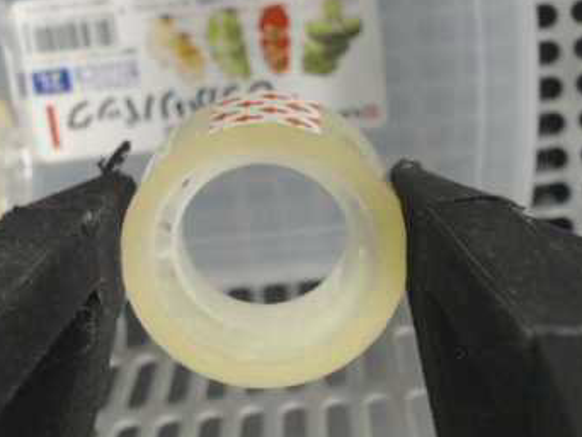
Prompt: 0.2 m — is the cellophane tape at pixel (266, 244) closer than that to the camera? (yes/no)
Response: No.

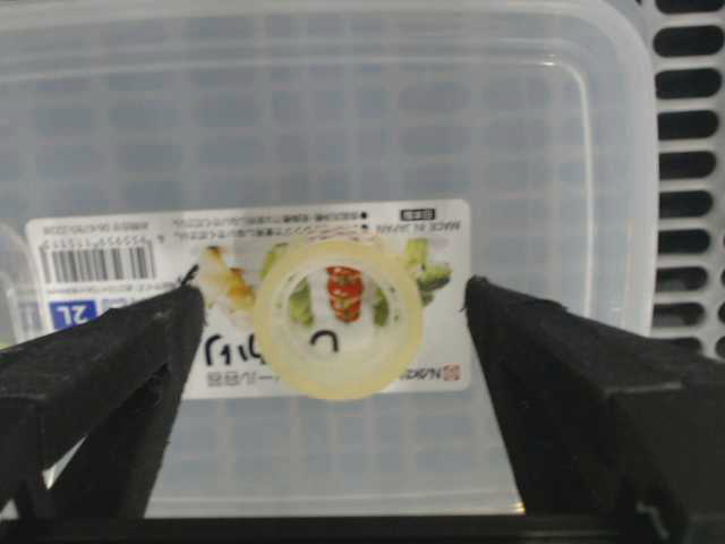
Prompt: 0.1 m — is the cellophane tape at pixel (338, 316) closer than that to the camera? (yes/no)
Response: No.

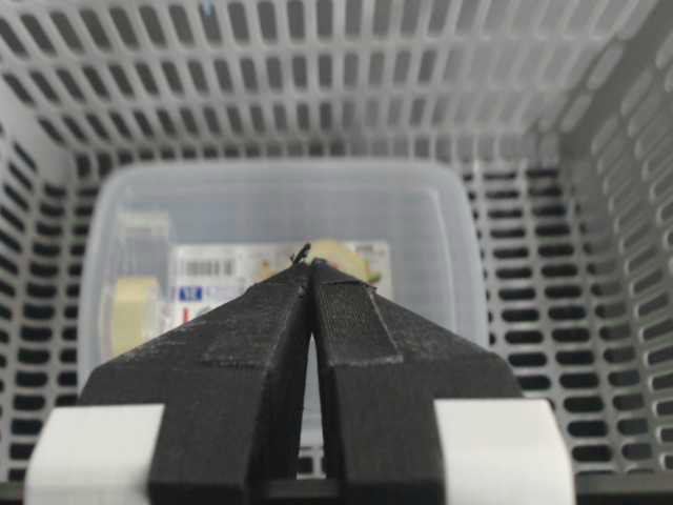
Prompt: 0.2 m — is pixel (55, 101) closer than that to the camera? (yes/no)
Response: No.

